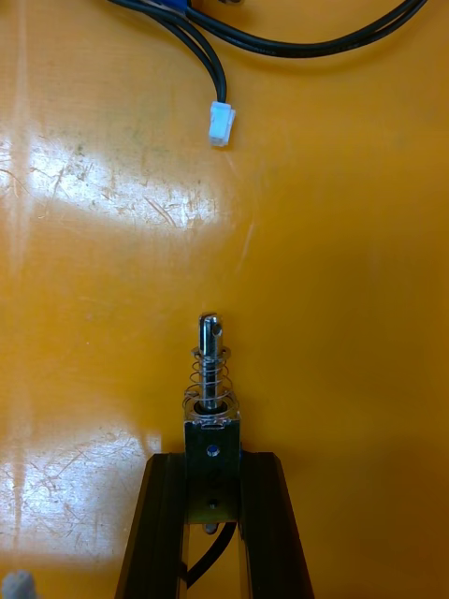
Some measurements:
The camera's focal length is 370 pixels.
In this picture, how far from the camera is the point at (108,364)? about 10.1 cm
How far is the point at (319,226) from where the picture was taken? about 9.3 cm
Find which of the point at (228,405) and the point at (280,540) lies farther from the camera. the point at (228,405)
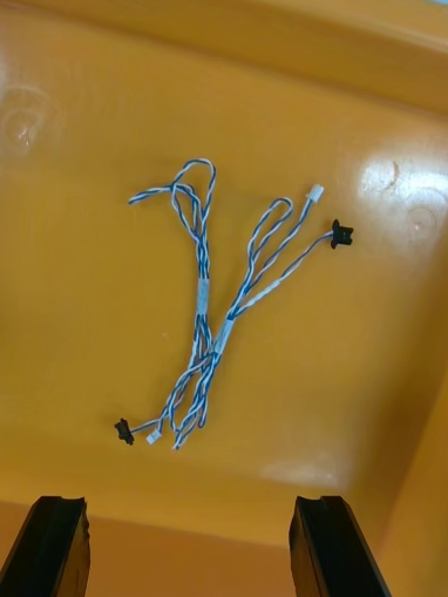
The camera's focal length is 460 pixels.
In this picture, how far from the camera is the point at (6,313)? about 23.9 cm
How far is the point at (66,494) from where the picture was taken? about 27.0 cm
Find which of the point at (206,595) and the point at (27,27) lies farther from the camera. the point at (206,595)
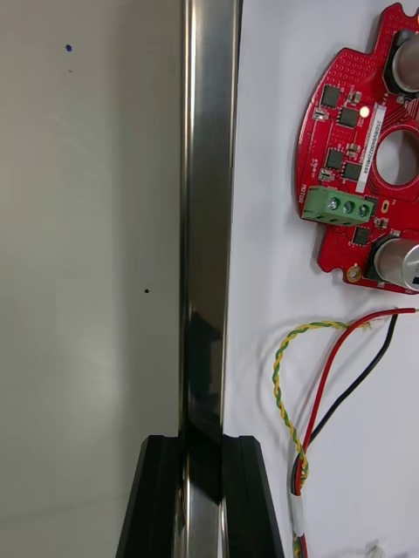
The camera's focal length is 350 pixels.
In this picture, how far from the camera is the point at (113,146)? about 13.1 cm
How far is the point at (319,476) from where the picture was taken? about 19.5 cm
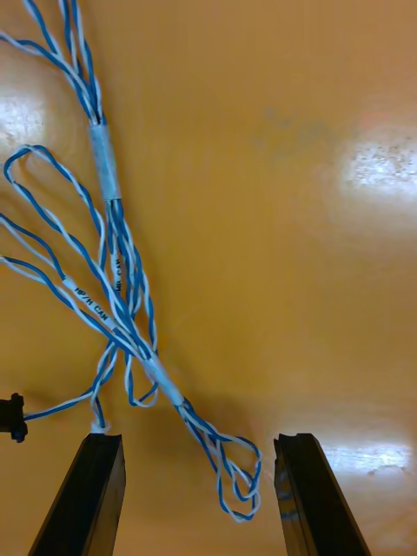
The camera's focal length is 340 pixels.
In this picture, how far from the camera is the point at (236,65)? about 9.5 cm
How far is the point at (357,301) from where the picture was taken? about 11.4 cm
